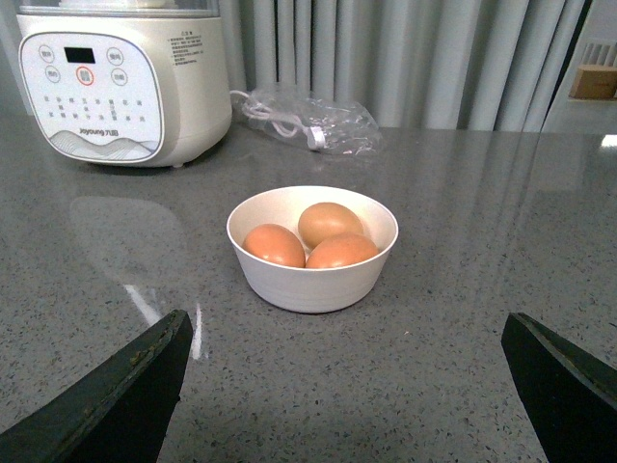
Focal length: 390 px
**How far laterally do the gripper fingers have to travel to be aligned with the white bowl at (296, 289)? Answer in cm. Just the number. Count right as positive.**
-1.6

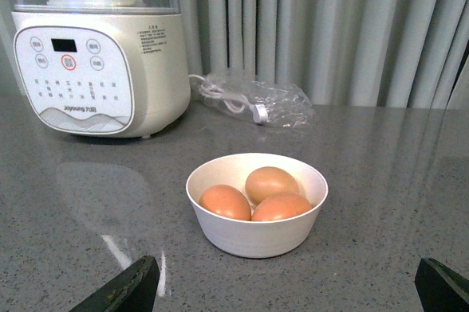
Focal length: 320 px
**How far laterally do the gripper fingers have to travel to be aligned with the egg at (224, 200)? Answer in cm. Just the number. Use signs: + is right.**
-3.3

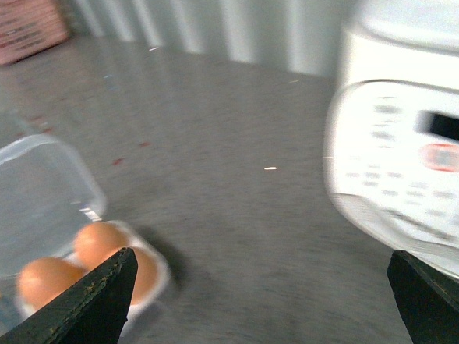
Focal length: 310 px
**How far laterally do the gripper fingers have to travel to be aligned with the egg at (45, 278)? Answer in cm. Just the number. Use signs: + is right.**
-15.9

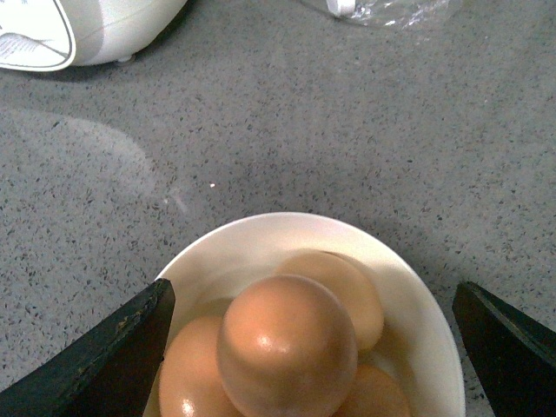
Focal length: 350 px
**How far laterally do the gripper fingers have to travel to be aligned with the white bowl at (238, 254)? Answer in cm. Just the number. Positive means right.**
-2.5

